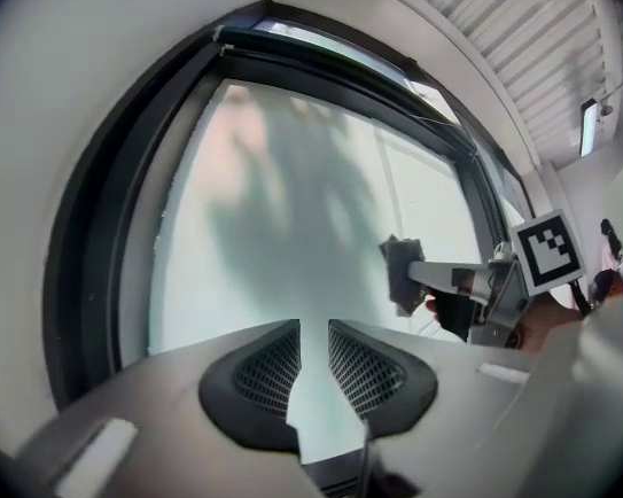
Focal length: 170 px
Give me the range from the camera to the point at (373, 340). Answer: approximately 8.0cm
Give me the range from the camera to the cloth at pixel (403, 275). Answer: approximately 20.5cm
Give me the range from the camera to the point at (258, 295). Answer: approximately 21.7cm
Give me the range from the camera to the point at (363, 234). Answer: approximately 29.3cm
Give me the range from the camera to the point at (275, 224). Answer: approximately 24.5cm
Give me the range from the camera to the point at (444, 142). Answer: approximately 41.2cm
